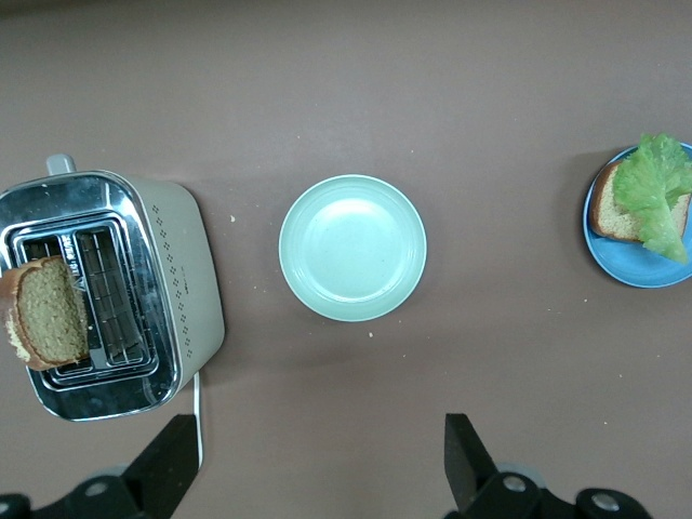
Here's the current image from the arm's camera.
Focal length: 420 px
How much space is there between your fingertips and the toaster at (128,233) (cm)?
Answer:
32.7
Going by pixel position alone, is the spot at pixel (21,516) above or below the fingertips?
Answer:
below
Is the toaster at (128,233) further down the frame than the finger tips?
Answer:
no
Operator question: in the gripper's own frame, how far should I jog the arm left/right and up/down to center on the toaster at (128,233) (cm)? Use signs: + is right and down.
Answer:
-20.4, -7.1
